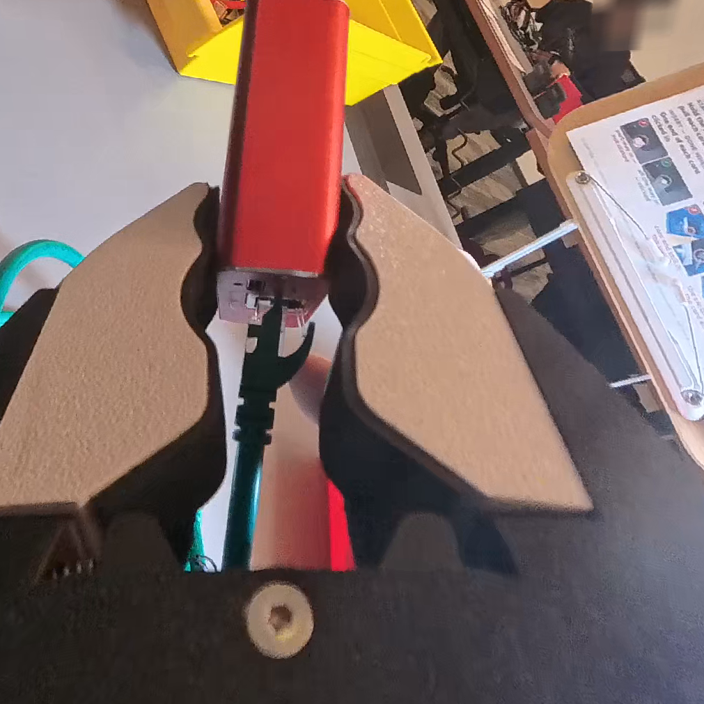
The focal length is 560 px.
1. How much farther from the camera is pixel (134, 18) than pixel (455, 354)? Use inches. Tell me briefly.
9.3 inches behind.
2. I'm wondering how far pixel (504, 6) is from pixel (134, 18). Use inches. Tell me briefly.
Around 94.4 inches.
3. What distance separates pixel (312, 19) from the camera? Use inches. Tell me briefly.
Depth: 4.1 inches.
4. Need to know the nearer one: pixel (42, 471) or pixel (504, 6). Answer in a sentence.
Pixel (42, 471) is nearer the lens.
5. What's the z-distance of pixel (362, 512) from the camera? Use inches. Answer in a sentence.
That's 3.3 inches.
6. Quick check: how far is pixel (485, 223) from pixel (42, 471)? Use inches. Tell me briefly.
Looks like 86.4 inches.
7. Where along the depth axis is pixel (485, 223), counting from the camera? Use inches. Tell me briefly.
Depth: 84.0 inches.
